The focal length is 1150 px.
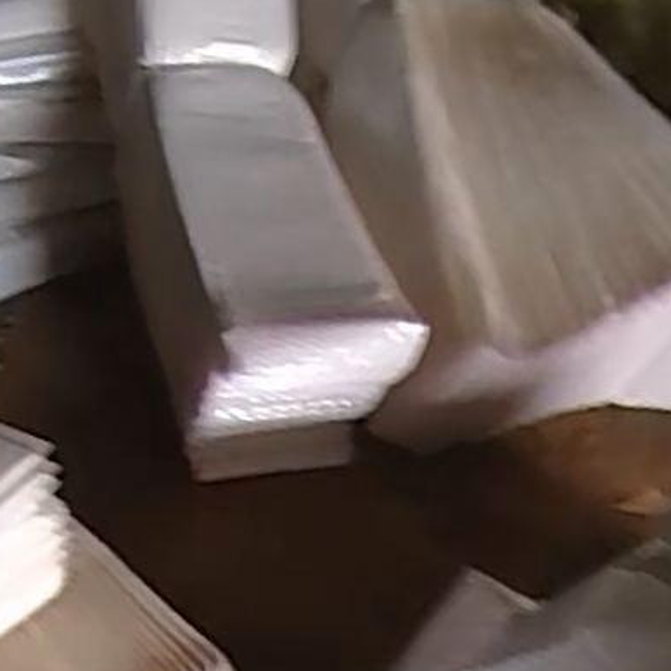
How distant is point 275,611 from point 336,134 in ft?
2.21

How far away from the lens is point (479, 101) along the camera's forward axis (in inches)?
51.44

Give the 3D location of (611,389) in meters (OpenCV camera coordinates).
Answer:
(0.284, 0.057, 1.194)

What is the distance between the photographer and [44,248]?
1.46 m

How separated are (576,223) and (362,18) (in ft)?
1.43

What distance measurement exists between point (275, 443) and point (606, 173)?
442 mm

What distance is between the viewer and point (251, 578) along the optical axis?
1.12 meters

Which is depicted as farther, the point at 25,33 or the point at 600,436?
the point at 25,33

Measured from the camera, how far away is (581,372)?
116.1cm

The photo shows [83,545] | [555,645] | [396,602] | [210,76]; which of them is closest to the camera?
[555,645]

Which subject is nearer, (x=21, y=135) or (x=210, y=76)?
(x=210, y=76)

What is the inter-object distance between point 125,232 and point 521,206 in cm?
49.0

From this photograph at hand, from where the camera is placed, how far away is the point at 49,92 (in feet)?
5.03

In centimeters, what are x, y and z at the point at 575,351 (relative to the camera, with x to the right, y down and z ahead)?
(23.3, 1.7, 113.3)

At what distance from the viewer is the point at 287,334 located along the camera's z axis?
1001mm

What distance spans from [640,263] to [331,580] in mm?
433

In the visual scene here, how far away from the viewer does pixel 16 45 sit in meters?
1.54

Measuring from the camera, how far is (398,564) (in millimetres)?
1117

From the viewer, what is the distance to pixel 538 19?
4.618 feet

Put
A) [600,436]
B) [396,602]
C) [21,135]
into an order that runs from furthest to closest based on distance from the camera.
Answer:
1. [21,135]
2. [600,436]
3. [396,602]

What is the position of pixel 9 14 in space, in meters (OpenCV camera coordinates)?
(-0.434, -0.424, 1.555)

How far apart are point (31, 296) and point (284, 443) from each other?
42.7 cm
